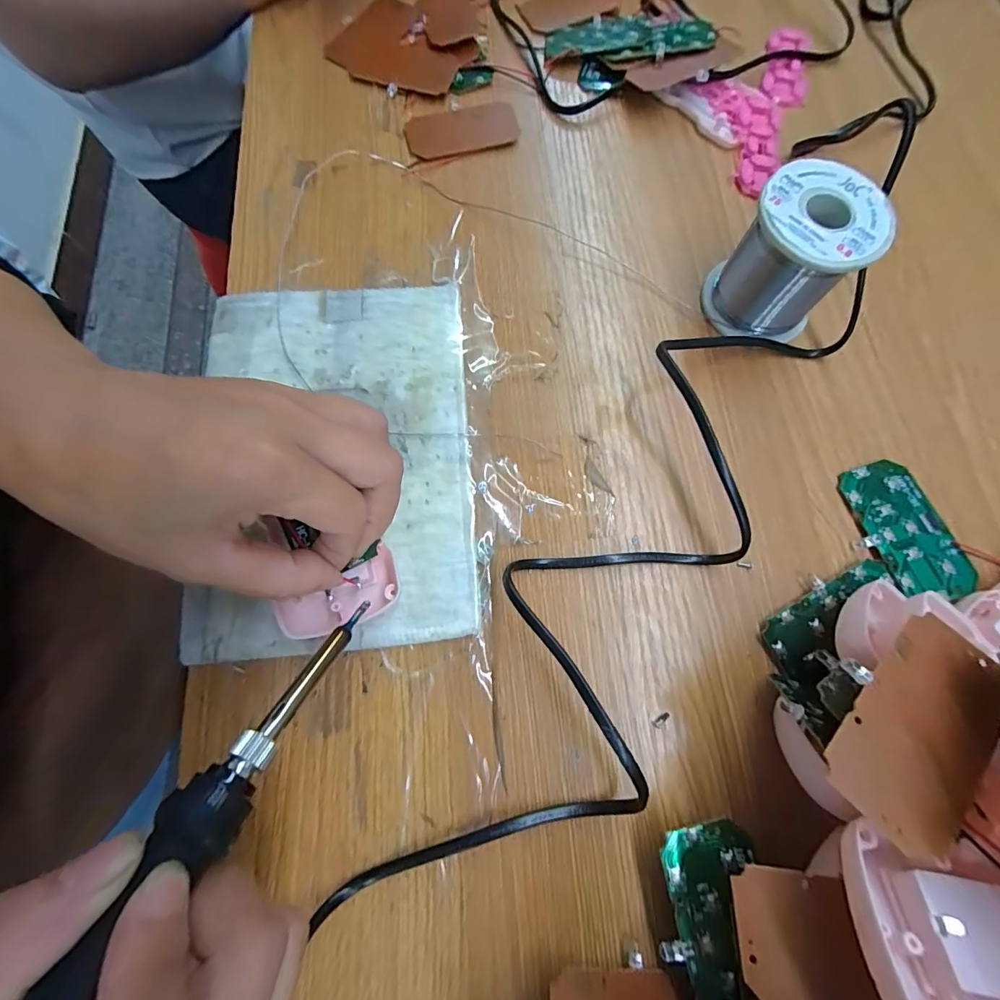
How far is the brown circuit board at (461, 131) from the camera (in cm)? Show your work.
Edge pixels: (406, 142), (518, 122)
Actual size ≈ 7.7 cm
Apparent size = √((518 - 406)² + (142 - 122)²) = 114 px
Focal length ≈ 450 px
Depth = focal length × actual size / apparent size = 450 × 7.7 / 114 = 30.4 cm
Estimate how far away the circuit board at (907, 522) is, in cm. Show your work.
Edge pixels: (861, 465), (954, 602)
Actual size ≈ 8.5 cm
Apparent size = √((954 - 861)² + (602 - 465)²) = 166 px
Depth = focal length × actual size / apparent size = 450 × 8.5 / 166 = 23.0 cm
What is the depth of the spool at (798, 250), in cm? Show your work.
Edge pixels: (867, 177), (716, 329)
Actual size ≈ 11.6 cm
Apparent size = √((867 - 716)² + (329 - 177)²) = 214 px
Depth = focal length × actual size / apparent size = 450 × 11.6 / 214 = 24.4 cm
